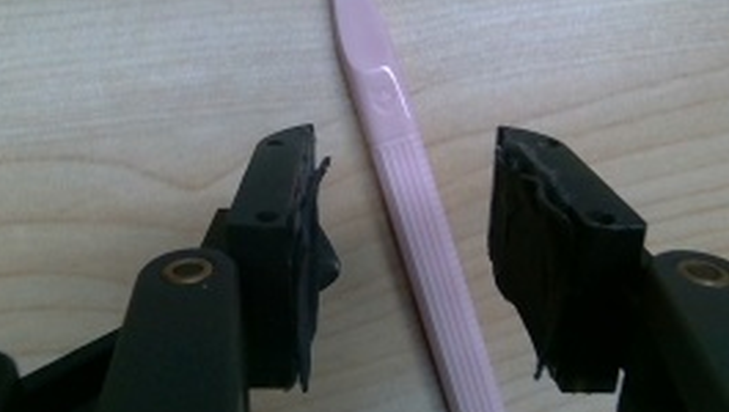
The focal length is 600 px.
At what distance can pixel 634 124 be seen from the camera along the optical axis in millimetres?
155

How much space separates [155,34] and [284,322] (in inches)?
3.45

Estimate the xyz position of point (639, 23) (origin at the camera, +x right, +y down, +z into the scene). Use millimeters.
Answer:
(72, -48, 155)

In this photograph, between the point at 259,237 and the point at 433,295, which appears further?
the point at 433,295

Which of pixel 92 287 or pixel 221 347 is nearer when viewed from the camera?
pixel 221 347

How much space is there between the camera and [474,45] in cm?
14.8

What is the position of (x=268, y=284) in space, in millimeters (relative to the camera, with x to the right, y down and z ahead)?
(-12, 10, 76)

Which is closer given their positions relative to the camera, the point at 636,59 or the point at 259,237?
the point at 259,237

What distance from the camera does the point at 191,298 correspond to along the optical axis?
0.068 metres

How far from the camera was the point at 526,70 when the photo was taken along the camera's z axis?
150mm

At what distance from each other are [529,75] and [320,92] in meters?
0.053

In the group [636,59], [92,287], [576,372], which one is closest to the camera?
[576,372]

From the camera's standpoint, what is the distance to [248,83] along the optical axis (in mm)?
139

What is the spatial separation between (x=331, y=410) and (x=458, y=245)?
4.9 centimetres

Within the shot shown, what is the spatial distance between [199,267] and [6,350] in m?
0.085

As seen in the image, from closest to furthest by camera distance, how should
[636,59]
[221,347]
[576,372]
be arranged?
[221,347]
[576,372]
[636,59]

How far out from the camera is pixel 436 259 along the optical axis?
0.144m

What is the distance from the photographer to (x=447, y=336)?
144 millimetres

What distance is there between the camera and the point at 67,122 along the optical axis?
132 mm

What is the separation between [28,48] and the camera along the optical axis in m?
0.130

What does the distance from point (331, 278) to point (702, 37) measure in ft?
0.385

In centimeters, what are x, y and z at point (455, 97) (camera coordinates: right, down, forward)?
(2.2, -2.7, 14.7)

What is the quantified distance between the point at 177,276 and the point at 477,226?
9.2 cm
